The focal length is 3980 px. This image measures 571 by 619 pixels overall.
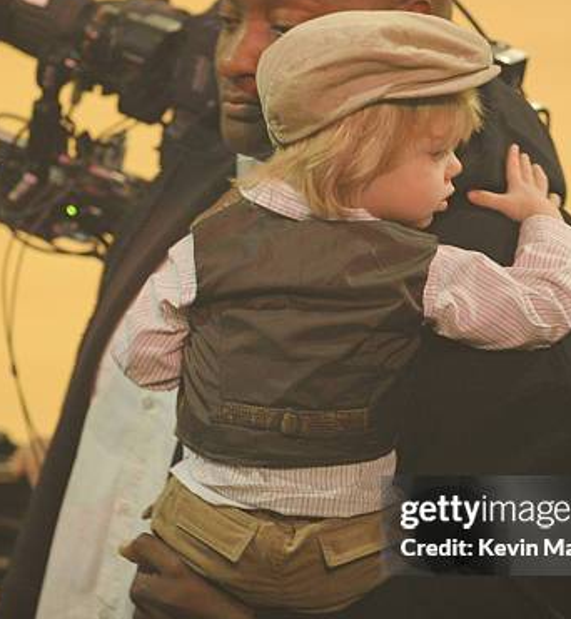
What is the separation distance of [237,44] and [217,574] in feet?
2.06

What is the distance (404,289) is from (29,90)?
930 millimetres

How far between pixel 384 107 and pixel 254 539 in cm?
52

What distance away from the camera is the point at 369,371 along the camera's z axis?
446 centimetres

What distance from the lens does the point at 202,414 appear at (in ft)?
15.0

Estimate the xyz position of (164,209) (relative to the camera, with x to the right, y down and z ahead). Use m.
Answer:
(-0.15, -0.12, 4.95)

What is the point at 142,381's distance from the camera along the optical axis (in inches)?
181

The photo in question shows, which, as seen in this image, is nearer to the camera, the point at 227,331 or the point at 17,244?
the point at 227,331

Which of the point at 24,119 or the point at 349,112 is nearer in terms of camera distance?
the point at 349,112

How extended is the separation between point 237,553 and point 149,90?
0.76 m

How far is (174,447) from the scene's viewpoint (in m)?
4.76

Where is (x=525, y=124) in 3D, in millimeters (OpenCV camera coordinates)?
(279, -216, 4629)

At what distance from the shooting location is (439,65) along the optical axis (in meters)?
4.37

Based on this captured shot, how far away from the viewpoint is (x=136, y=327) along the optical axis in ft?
15.1

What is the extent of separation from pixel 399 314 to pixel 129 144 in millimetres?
763

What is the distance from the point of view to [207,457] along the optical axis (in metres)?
4.57

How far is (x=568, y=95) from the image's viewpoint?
5.05 metres

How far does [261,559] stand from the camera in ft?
14.7

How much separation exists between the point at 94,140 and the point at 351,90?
0.84 metres

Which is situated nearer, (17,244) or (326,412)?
(326,412)

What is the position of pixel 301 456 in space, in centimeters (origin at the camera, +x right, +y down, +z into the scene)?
(2, 17, 447)
